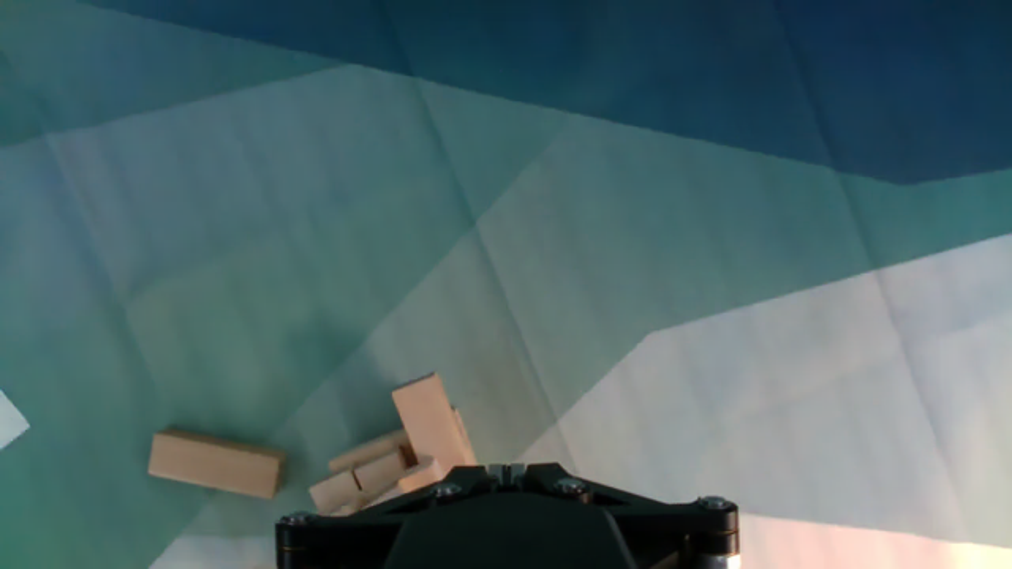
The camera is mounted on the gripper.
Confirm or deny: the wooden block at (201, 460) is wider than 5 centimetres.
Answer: No.
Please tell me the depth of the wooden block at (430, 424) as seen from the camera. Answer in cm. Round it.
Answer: The depth is 39 centimetres.
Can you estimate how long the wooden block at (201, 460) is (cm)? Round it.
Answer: 8 centimetres end to end.
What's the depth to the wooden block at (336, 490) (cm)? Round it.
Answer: Somewhere near 39 centimetres.
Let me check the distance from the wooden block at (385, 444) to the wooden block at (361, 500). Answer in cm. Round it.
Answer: Looks like 4 centimetres.
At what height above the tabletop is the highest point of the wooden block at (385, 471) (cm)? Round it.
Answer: It reaches 5 centimetres.
